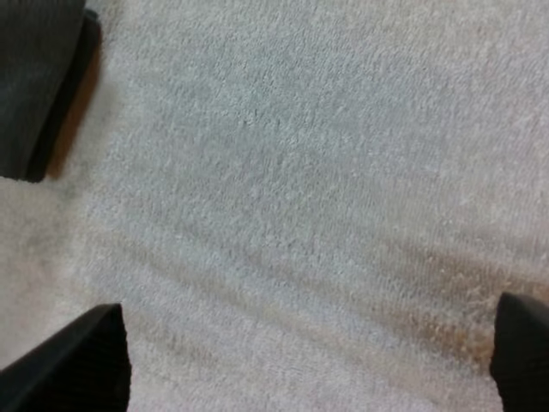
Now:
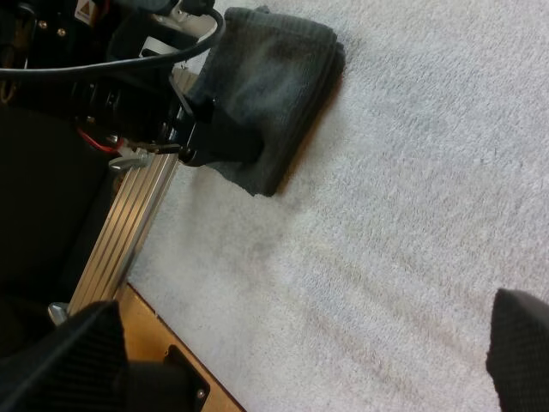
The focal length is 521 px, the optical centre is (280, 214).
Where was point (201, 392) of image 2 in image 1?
out of view
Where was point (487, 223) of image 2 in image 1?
[256, 181]
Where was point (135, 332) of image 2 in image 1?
out of view
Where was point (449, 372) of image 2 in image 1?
[237, 329]
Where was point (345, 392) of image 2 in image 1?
[142, 375]
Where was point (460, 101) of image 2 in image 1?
[219, 66]
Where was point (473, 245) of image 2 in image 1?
[246, 205]
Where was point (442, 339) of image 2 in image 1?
[228, 299]
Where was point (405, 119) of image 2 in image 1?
[171, 88]
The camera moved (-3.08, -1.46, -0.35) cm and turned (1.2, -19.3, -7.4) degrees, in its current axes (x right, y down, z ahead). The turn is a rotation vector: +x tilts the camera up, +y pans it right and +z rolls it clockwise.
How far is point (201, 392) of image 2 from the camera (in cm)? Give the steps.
Same point in image 1: out of view, so can't triangulate
Depth by eye: about 48.1 cm
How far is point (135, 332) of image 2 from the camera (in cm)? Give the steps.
Same point in image 1: out of view, so can't triangulate
Depth by eye: about 58.7 cm
